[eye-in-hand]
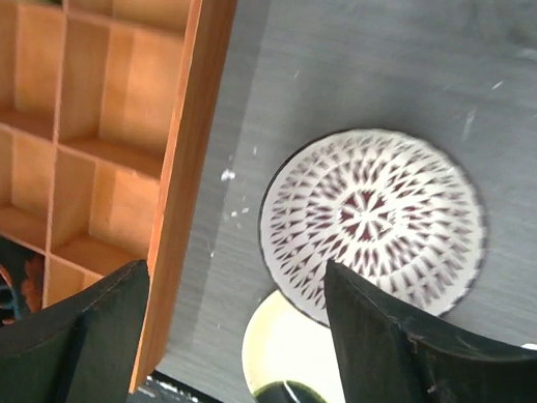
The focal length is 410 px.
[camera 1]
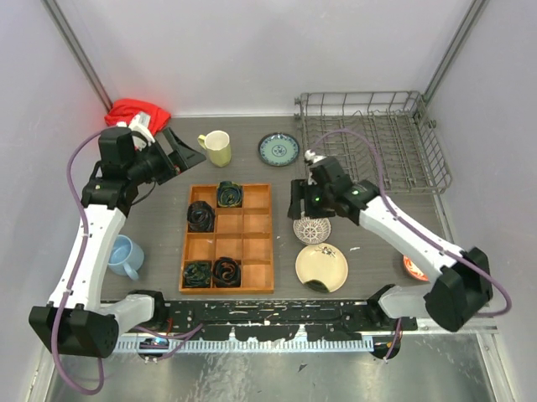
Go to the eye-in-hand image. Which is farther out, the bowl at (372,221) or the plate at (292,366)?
The farther one is the plate.
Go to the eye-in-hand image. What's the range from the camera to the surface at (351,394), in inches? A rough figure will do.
It's about 5 inches away.
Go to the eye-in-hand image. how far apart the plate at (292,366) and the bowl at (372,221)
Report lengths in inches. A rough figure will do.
Somewhere around 5 inches.
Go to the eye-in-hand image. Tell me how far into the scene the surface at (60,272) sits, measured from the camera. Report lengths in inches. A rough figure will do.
It's roughly 12 inches from the lens.
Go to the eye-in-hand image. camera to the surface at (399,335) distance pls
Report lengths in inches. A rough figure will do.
Depth: 3 inches.
